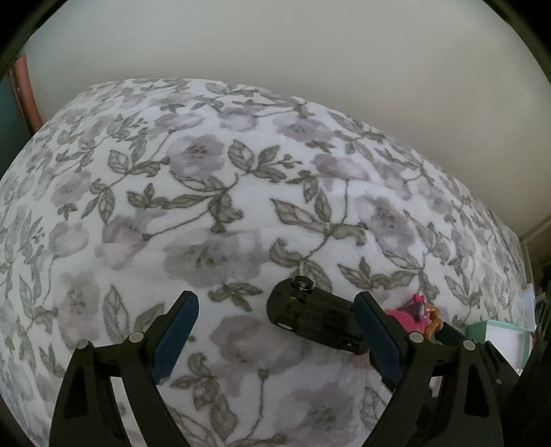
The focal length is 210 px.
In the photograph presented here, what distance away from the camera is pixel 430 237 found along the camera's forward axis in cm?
20.0

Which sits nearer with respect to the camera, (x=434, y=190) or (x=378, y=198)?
(x=378, y=198)

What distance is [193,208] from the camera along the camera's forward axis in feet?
0.563

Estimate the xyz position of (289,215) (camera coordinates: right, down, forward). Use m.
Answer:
(0.012, -0.018, 0.183)

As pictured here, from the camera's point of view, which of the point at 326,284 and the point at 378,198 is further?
the point at 378,198

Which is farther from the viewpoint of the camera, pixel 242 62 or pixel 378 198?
pixel 242 62

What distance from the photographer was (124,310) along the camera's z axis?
123 millimetres

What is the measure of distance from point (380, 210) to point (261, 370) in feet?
0.613

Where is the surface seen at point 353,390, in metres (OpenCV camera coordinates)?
(0.061, 0.118, 0.123)

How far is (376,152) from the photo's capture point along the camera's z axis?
0.835 ft

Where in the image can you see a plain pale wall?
(310, 52)

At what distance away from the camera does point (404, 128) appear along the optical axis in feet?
0.954

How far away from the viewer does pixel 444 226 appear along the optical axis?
21.7cm

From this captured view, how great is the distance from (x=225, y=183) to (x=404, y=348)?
0.185 meters

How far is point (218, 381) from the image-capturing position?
115mm

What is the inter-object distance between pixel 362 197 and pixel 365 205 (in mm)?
10

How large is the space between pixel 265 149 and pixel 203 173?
0.073 meters

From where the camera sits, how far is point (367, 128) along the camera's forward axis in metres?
0.283

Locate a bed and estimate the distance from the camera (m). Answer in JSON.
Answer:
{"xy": [214, 193], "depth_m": 0.182}
